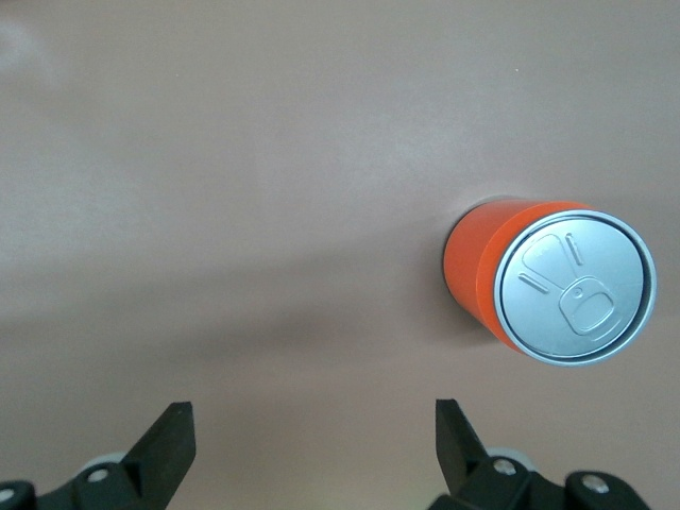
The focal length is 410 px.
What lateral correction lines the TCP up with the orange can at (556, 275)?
9.2 in to the right, roughly.
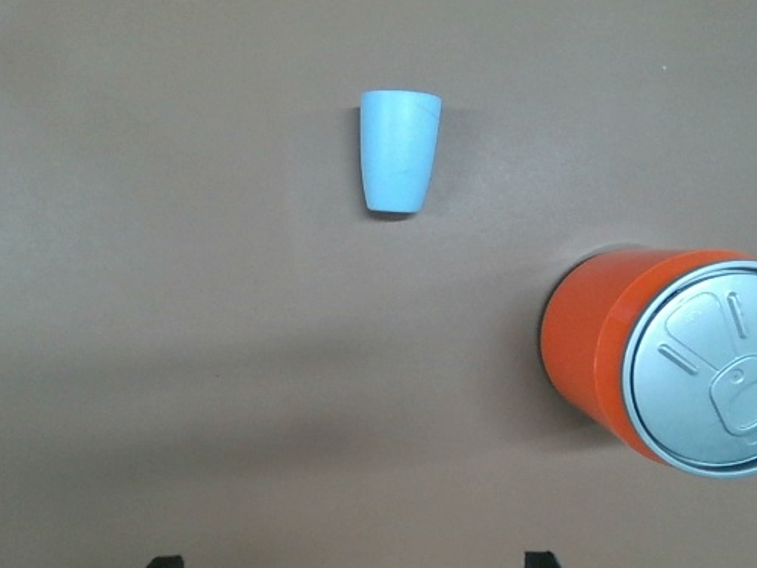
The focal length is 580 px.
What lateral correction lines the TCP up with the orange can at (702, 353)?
9.5 in to the right, roughly.
